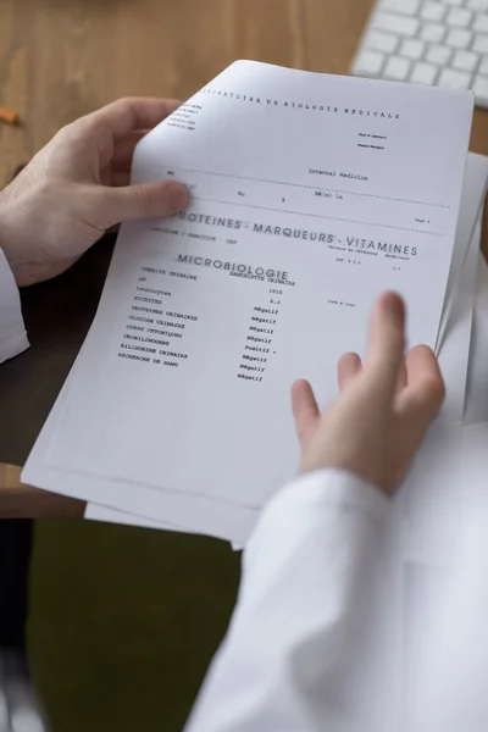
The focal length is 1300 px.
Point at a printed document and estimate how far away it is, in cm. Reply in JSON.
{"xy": [258, 277], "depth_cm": 73.6}
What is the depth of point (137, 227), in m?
0.762
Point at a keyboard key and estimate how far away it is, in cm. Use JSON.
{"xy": [395, 23], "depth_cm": 85.8}
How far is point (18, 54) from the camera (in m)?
0.869
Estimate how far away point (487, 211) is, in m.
0.779
